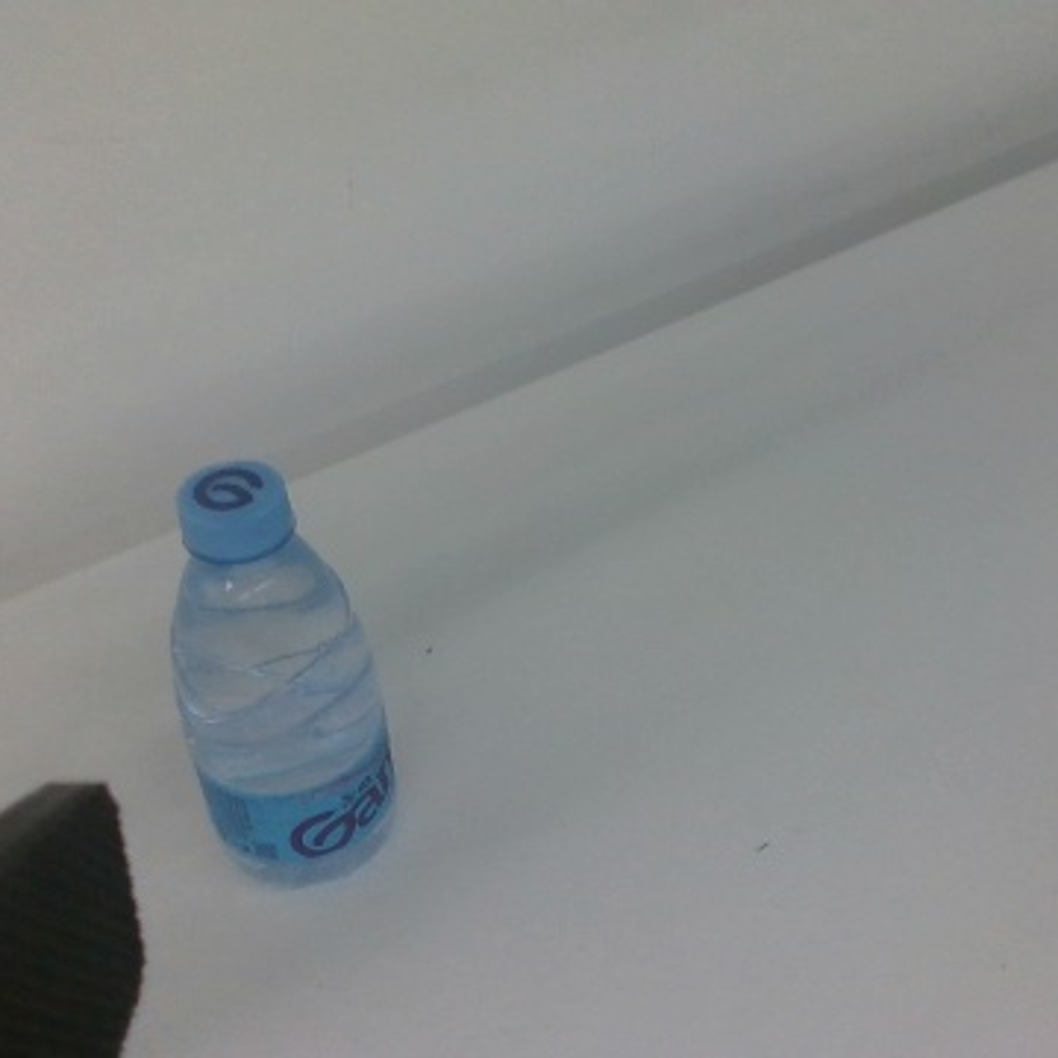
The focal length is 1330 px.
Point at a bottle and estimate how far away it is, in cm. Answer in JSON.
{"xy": [274, 662], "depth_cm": 42.0}
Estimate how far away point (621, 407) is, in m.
0.699
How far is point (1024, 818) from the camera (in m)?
0.506
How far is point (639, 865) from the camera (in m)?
0.496
